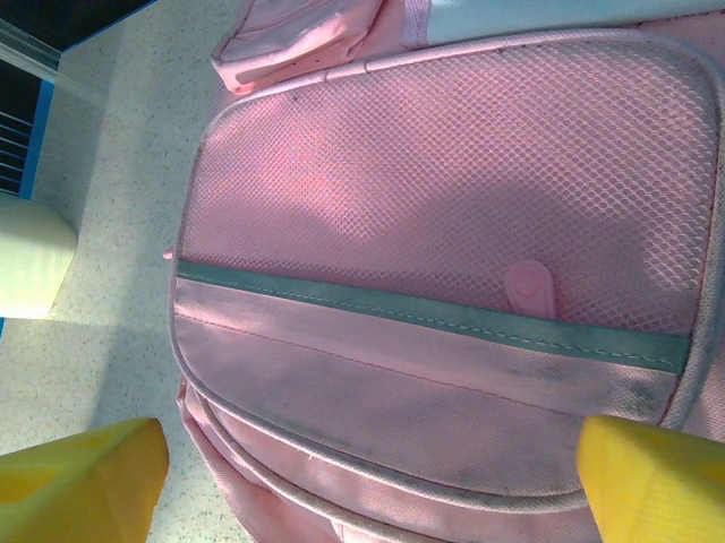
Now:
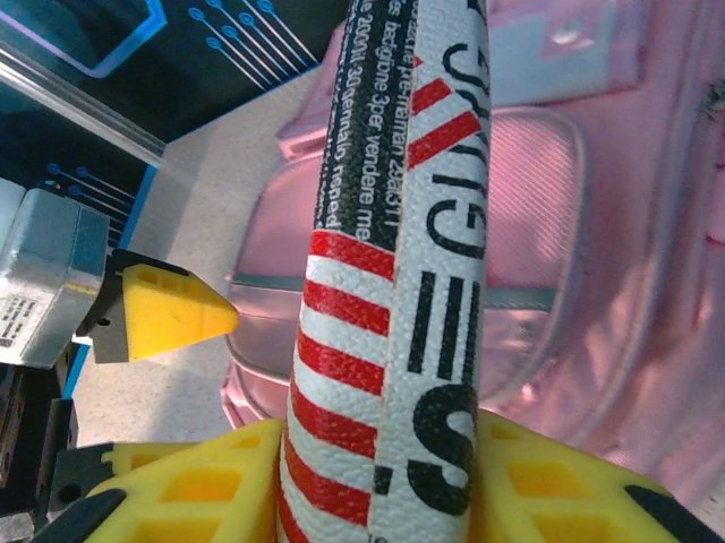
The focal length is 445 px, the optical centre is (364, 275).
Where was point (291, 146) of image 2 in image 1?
[237, 75]
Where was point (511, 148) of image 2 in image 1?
[596, 99]
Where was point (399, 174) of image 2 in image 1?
moved
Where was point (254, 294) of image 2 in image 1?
[206, 294]
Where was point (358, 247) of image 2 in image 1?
moved
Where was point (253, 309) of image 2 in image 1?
[207, 314]
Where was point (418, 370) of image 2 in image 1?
moved
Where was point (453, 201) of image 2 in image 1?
moved
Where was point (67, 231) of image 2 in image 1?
moved
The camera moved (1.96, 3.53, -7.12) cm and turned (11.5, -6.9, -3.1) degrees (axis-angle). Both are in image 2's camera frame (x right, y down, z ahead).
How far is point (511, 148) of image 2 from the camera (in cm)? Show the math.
Match in image 1: (596, 99)
Lens distortion: small
Without the rotation = (596, 99) rotated by (-11.5, 6.9, 3.1) degrees = (661, 201)
Parallax in x = 661 − 511 = 150 px
Pixels from centre = 661 − 364 = 297 px
Depth = (focal length × move right − pixels from centre × move ahead) ÷ parallax = (445 × 1.96 − 297 × (-7.12)) ÷ 150 = (872.2 − (-2114.64)) ÷ 150 = 2986.84 ÷ 150 = 19.9 cm
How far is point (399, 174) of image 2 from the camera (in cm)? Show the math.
Match in image 1: it moved, so can't triangulate
Estimated depth ≈ 6.6 cm
